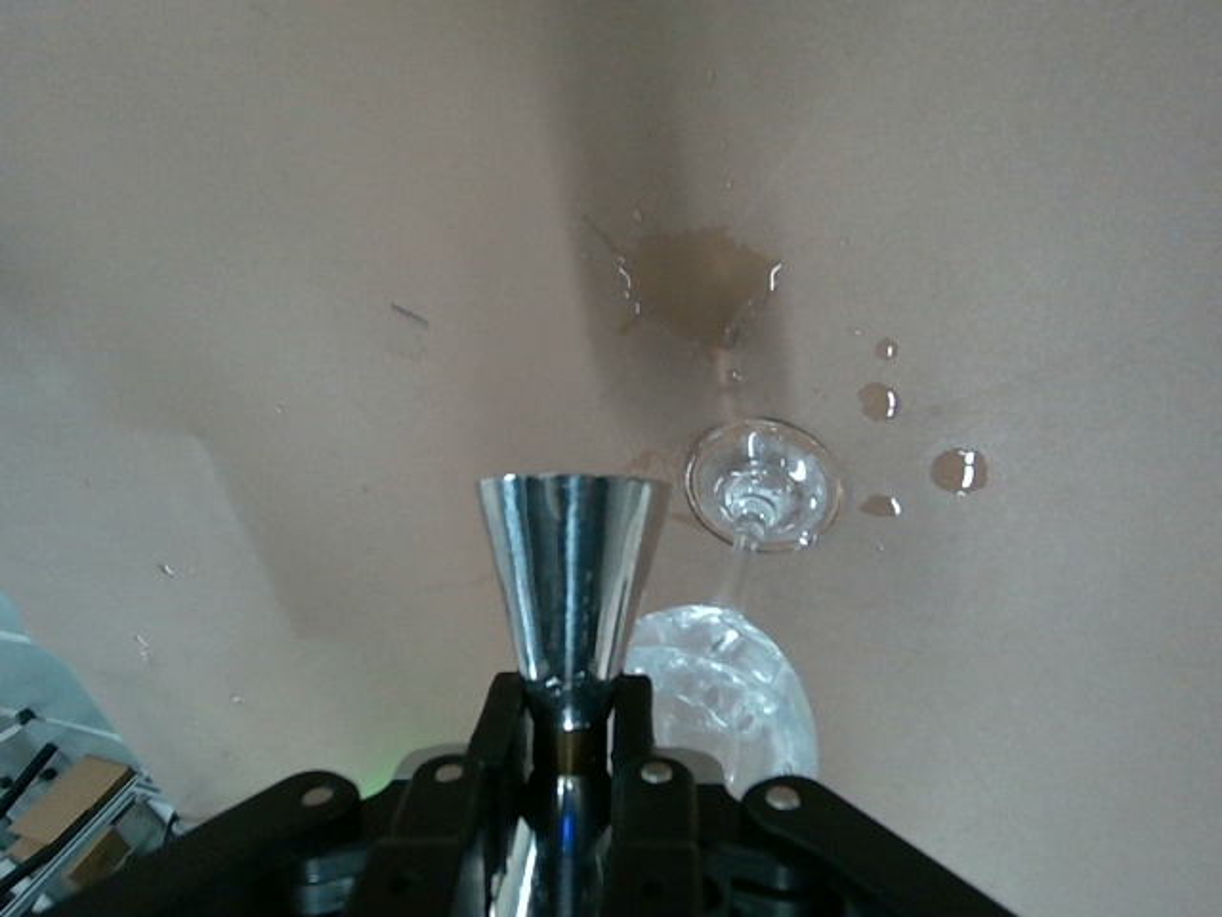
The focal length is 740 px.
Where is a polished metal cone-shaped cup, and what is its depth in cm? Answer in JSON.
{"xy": [575, 535], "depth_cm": 13.5}
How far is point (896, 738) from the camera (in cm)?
38.6
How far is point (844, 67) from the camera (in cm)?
23.3
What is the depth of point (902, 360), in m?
0.28
